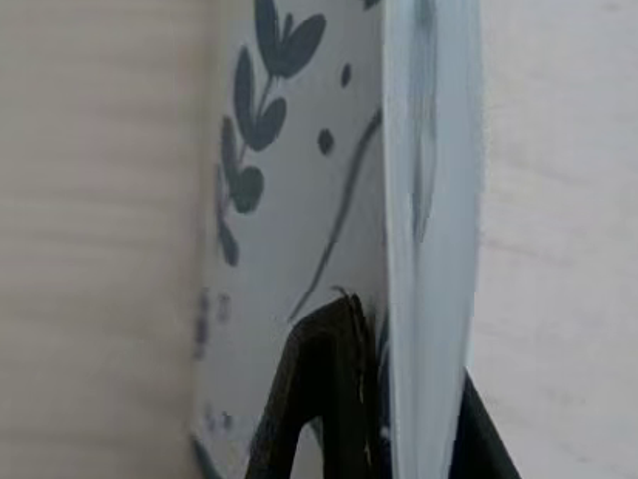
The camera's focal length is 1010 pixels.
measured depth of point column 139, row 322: 18cm
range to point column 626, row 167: 20cm
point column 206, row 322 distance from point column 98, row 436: 3cm
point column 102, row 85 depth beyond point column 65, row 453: 3cm
